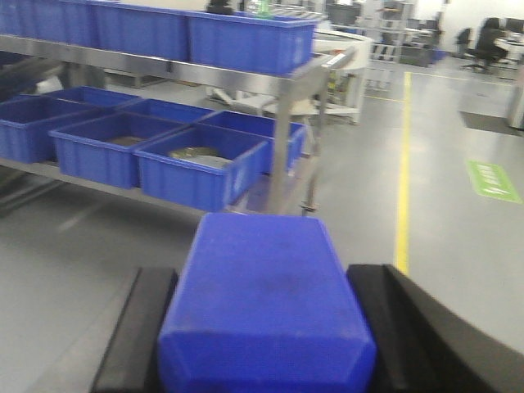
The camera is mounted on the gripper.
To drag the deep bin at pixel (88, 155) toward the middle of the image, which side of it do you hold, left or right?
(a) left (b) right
b
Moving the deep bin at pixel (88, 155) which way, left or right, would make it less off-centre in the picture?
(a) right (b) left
a
